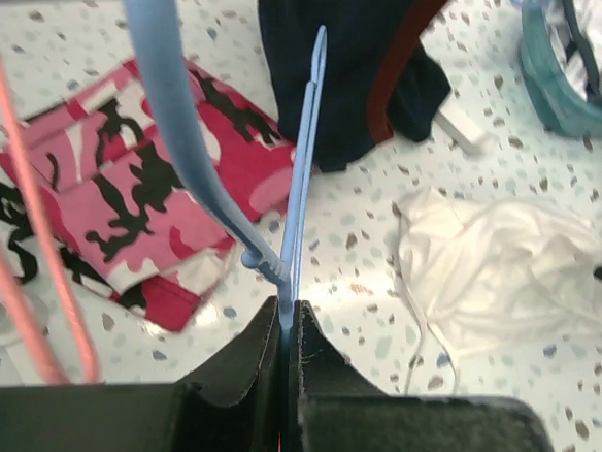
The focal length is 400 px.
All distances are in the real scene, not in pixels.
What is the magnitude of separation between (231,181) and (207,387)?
410mm

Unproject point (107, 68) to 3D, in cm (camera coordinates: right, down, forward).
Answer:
(-26.1, -21.2, 55.1)

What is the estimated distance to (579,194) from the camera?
1.779 ft

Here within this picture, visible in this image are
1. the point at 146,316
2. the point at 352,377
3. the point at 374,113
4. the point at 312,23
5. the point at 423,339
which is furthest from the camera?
the point at 423,339

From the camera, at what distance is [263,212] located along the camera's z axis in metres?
0.448

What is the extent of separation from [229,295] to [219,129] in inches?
7.84

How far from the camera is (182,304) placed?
1.422 ft

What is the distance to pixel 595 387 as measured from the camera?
45.5cm

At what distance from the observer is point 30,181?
0.437 m

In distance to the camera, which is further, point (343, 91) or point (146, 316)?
point (146, 316)

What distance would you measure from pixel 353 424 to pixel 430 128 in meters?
0.544

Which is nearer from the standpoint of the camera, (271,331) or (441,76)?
(271,331)

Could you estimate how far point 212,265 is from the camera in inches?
17.78

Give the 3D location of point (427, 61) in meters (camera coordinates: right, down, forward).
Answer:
(0.162, -0.211, 0.515)

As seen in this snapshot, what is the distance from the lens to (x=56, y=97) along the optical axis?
1.739 feet

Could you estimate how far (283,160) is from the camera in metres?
0.457

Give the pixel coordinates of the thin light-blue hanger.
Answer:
(303, 172)

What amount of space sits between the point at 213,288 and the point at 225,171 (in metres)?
0.135
